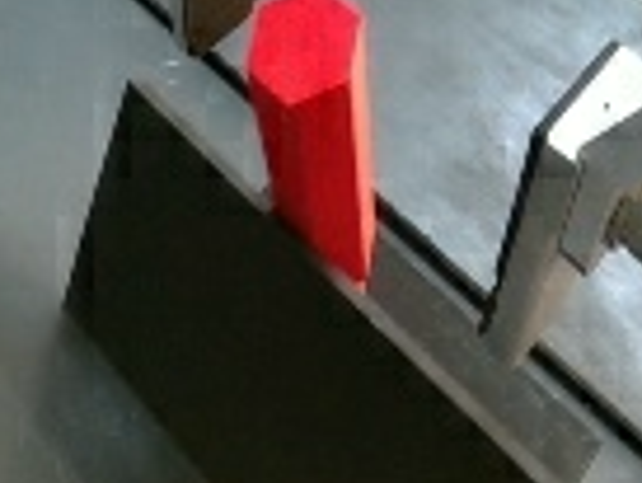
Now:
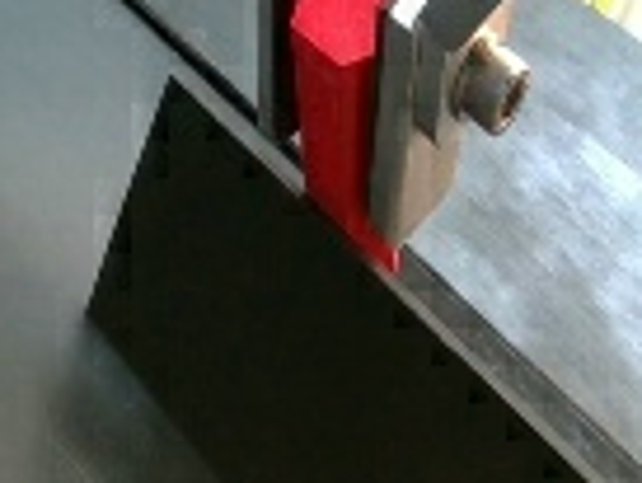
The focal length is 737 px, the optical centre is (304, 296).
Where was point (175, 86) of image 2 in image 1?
[133, 92]
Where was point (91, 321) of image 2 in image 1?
[66, 314]
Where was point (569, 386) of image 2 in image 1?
[552, 339]
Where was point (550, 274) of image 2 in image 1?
hidden
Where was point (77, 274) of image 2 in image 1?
[55, 267]
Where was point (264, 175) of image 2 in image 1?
[214, 174]
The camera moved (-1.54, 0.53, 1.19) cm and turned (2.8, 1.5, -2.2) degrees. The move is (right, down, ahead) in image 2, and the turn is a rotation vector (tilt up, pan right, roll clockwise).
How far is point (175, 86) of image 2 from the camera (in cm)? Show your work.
Same point in image 1: (133, 92)
Lens distortion: small, but non-square pixels can throw off triangulation
Depth ≈ 16.2 cm
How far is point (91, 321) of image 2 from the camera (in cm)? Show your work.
Same point in image 1: (66, 314)
Lens distortion: small
Corrected for the turn = (66, 314) rotated by (-2.8, -1.5, 2.2) degrees = (43, 341)
Disparity in x = 43 - 91 = -48 px
Pixels from centre = 43 - 304 = -261 px
Depth = (focal length × move right - pixels from centre × move ahead) / disparity = (737 × (-1.54) - (-261) × 1.19) / (-48) = (-1134.98 - (-310.59)) / (-48) = -824.39 / (-48) = 17.2 cm
